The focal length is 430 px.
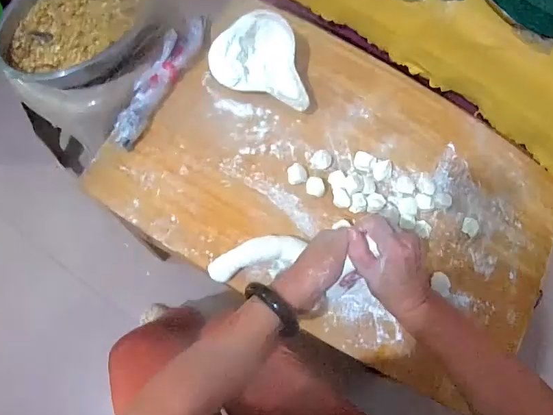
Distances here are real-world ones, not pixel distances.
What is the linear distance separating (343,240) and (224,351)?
0.170 metres

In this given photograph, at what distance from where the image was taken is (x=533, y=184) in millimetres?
630

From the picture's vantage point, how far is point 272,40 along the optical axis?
1.946 feet

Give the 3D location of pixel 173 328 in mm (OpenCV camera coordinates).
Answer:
(-145, 166, 561)

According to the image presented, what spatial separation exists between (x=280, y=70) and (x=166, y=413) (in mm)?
470

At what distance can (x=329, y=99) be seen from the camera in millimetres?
638

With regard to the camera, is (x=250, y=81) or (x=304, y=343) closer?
(x=304, y=343)

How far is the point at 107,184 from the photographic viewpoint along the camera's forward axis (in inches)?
23.01

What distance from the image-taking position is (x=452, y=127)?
641 mm

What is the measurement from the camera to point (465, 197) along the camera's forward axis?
2.000ft

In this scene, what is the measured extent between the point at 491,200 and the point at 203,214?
1.461 feet

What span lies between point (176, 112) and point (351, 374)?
0.447m

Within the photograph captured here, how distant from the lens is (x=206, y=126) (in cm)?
61.7

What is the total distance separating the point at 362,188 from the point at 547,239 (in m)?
0.339

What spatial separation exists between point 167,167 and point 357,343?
0.360m

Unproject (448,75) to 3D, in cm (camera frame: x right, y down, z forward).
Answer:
(41.8, -33.1, 94.7)

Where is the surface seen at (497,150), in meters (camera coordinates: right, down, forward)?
(0.361, -0.098, 0.624)

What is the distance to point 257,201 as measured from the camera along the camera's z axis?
587mm

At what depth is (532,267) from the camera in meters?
0.583
